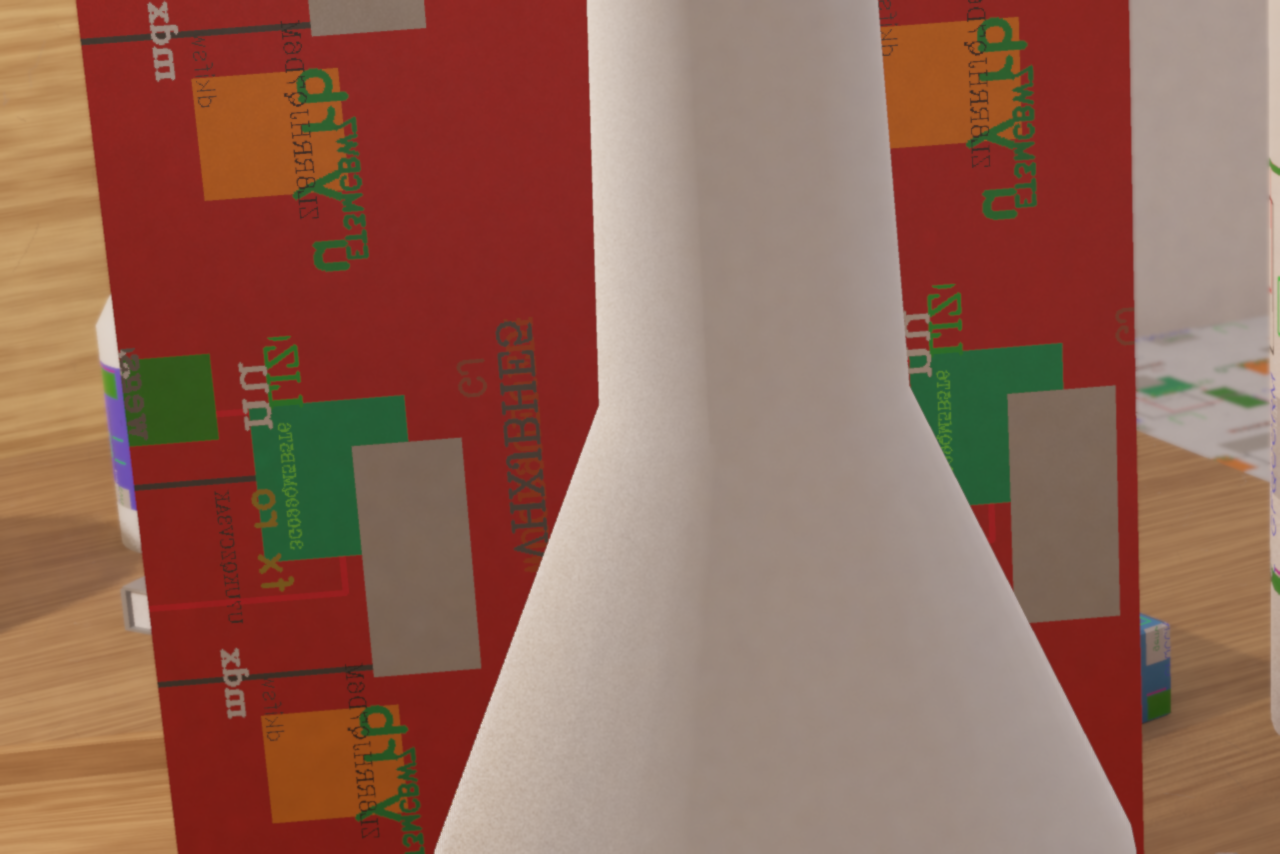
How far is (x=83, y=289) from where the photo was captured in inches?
44.33

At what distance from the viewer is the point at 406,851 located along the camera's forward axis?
628 millimetres

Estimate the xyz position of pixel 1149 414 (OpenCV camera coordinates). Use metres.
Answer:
(0.571, -0.014, 3.397)

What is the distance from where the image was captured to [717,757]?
11.59 inches

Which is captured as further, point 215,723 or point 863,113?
point 215,723

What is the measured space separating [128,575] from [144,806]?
19.8 centimetres

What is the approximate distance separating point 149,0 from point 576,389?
0.368ft

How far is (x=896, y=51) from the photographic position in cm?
58.5

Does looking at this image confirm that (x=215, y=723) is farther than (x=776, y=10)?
Yes

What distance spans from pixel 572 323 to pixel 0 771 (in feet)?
0.981

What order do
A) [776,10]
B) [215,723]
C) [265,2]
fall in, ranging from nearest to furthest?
[776,10] → [265,2] → [215,723]

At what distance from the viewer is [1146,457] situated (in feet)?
3.415

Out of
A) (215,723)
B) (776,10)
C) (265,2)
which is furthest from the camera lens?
(215,723)

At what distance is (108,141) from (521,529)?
0.368ft

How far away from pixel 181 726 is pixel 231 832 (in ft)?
0.084

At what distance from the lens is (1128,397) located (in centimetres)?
60.9

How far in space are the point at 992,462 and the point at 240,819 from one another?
0.171 m

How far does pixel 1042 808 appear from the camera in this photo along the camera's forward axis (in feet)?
0.999

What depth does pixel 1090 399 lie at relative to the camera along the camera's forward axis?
23.95 inches

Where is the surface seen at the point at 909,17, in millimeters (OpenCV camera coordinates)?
(52, -79, 584)

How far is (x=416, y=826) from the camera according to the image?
0.626 meters

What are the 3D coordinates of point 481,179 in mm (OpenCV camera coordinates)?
(-31, -48, 588)

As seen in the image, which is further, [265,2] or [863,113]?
[265,2]
